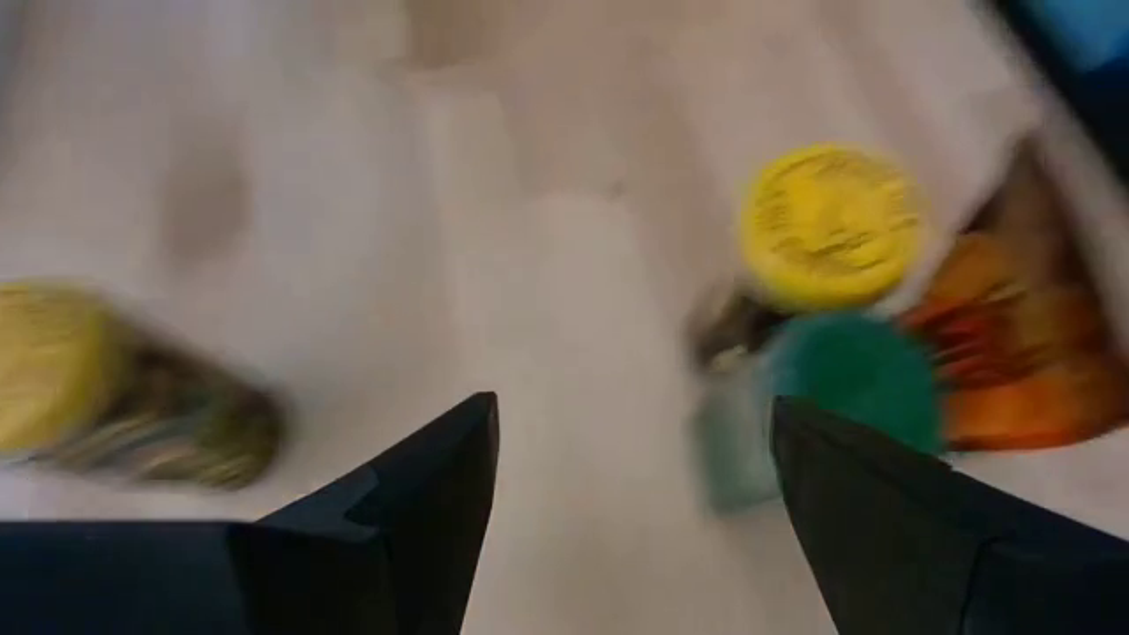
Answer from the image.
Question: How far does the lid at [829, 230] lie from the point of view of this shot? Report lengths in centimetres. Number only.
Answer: 14.8

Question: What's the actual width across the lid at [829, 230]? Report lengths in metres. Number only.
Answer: 0.046

